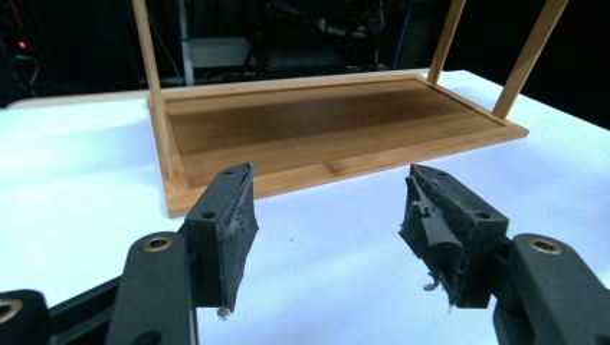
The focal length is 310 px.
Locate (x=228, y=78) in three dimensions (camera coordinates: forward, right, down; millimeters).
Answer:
(1805, -446, -546)

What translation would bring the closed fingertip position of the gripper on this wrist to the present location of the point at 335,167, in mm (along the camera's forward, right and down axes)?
(195, 21, -13)

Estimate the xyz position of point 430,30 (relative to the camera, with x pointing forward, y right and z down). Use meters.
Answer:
(1.556, 0.630, -0.711)

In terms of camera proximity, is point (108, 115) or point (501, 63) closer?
point (108, 115)

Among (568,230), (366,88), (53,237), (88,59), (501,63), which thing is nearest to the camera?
(53,237)

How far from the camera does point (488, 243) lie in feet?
0.235

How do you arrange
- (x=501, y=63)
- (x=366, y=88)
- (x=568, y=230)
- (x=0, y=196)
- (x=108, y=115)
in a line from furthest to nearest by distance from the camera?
1. (x=501, y=63)
2. (x=366, y=88)
3. (x=108, y=115)
4. (x=568, y=230)
5. (x=0, y=196)

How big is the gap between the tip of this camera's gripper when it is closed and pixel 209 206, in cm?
4.9

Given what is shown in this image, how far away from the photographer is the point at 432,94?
51.8 centimetres

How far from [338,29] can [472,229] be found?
5.694ft

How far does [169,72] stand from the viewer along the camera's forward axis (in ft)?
6.087

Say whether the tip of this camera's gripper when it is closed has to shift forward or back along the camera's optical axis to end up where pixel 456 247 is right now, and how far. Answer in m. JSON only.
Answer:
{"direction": "back", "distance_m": 0.039}

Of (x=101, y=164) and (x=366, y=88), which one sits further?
(x=366, y=88)

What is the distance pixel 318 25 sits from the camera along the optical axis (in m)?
1.530

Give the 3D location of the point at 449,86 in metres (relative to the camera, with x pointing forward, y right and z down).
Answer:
(0.570, 0.265, -0.157)

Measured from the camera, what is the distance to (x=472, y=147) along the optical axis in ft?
1.263

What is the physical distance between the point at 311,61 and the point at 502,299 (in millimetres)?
1419

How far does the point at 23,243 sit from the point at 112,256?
64 millimetres

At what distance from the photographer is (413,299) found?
0.210 m

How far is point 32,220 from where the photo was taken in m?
0.232

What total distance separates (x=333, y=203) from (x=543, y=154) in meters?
0.308

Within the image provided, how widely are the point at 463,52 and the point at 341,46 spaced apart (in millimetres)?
562

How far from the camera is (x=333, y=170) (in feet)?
1.001

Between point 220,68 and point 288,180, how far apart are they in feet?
5.217

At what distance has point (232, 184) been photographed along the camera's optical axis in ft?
0.291

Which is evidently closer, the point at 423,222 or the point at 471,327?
the point at 423,222

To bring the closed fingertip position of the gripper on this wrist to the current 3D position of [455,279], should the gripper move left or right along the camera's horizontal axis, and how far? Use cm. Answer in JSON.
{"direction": "right", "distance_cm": 2.7}
